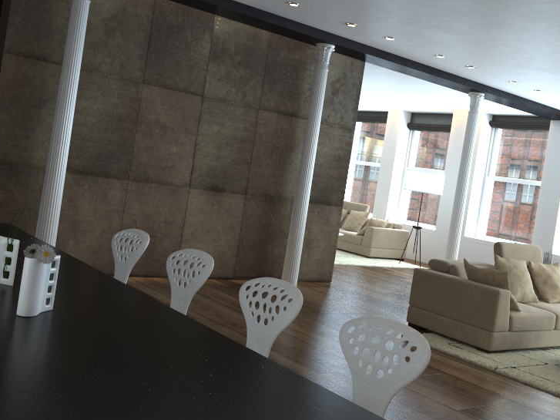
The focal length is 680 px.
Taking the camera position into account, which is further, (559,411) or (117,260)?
(559,411)

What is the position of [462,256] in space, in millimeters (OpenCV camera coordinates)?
(3383, 855, 12621)

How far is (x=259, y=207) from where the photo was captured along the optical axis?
26.5 ft

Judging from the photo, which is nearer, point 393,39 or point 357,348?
point 357,348

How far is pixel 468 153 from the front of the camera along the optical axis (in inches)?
387

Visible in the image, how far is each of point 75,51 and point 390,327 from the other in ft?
15.7

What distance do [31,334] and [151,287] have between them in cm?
485

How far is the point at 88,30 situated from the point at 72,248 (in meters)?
2.13

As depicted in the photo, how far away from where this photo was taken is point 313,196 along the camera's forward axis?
8.54 meters

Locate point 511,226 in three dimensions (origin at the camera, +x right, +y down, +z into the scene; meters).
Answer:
(4.16, 0.31, 12.24)

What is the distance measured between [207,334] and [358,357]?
22.6 inches

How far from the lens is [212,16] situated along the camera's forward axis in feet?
24.1

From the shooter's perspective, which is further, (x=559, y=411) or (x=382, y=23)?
(x=382, y=23)

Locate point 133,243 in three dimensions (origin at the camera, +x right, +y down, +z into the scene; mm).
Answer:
(-865, 195, 4073)

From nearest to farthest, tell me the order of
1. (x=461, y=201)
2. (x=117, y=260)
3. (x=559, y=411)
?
(x=117, y=260)
(x=559, y=411)
(x=461, y=201)

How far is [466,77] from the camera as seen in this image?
9263 mm

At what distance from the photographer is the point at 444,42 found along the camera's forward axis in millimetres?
7363

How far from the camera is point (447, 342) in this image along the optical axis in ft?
20.3

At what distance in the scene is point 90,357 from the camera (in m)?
1.89

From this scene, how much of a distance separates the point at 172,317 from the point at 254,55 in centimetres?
568

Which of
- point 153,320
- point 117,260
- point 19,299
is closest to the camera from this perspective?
point 19,299

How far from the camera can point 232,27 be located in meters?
7.52

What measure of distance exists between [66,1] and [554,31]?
458 centimetres
